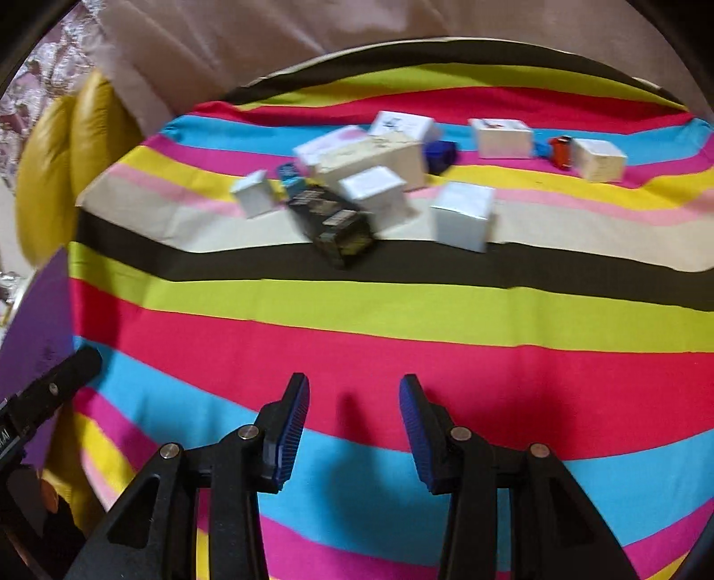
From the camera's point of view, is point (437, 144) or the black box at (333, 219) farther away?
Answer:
Point (437, 144).
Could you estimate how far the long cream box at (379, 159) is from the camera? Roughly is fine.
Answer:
22 centimetres.
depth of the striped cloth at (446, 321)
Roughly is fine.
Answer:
17 centimetres.
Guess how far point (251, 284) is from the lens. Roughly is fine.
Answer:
24 centimetres.
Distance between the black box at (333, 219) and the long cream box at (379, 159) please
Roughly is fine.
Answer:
8 centimetres.
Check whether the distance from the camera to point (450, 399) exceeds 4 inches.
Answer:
Yes.
